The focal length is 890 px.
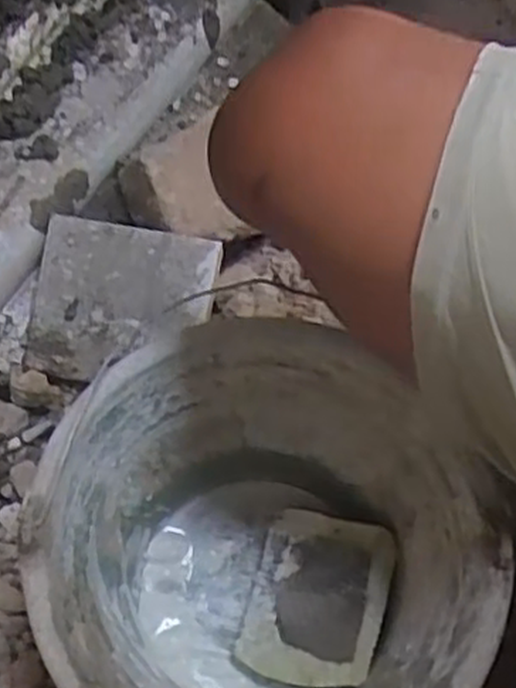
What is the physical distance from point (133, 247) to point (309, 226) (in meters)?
0.276

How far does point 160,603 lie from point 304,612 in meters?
0.101

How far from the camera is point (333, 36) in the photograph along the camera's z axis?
0.381 metres

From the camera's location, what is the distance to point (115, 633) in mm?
513

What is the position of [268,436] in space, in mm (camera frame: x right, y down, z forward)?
(7, 62, 593)

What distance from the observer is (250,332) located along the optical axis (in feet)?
1.696

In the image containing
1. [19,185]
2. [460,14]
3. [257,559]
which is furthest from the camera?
[460,14]

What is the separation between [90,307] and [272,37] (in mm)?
317

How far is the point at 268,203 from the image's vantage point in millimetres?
416

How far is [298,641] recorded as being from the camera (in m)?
0.547

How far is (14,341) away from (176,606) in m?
0.247

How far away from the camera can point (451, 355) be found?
15.88 inches

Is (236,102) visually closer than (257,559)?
Yes

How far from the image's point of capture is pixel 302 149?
15.86 inches

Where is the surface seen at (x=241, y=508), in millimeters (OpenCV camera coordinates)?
(-11, 118, 631)

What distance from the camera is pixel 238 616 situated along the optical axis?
587mm

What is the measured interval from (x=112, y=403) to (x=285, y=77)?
8.21 inches

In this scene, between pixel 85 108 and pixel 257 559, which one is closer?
pixel 257 559

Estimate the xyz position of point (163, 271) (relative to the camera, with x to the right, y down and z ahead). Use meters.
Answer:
(-0.070, -0.053, 0.667)

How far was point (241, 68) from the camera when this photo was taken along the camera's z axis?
32.48 inches

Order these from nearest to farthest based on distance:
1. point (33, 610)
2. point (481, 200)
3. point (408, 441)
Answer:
point (481, 200), point (33, 610), point (408, 441)

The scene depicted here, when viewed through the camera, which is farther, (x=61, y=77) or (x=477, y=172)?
(x=61, y=77)

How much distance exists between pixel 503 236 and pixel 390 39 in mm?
93
